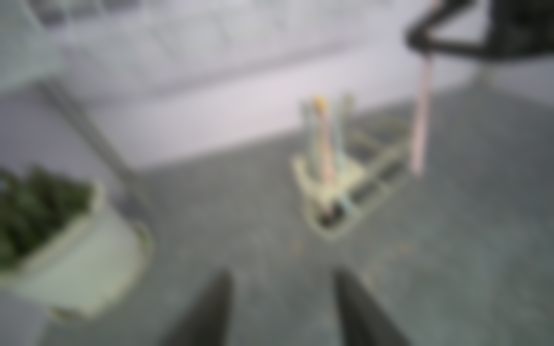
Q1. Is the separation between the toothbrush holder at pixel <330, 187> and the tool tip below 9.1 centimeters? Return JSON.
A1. {"estimate": false}

